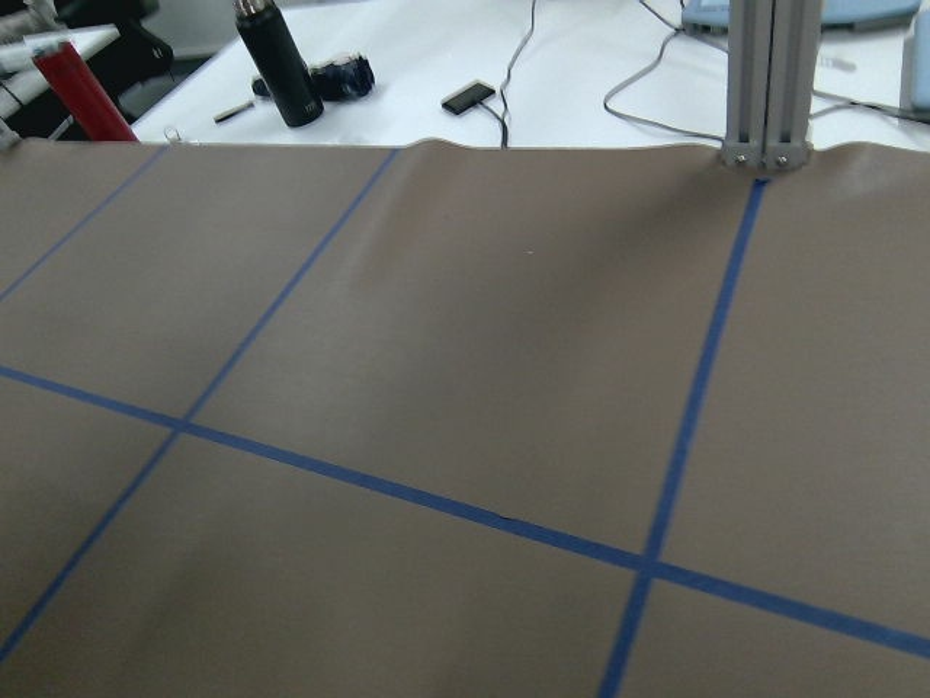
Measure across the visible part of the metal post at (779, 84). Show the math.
Physical span ~ 6.3 cm
Opposite edges: (727, 82), (812, 86)
Span in pixels = sqrt((812 - 727)**2 + (86 - 82)**2) = 85 px
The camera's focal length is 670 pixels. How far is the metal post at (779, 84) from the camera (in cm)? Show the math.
Distance = focal length * physical span / span in pixels = 670 * 6.3 / 85 = 49.7 cm
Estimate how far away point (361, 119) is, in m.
1.080
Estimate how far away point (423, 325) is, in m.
0.571
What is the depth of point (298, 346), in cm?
59.8
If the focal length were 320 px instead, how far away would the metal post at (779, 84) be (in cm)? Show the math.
Distance = focal length * physical span / span in pixels = 320 * 6.3 / 85 = 23.7 cm
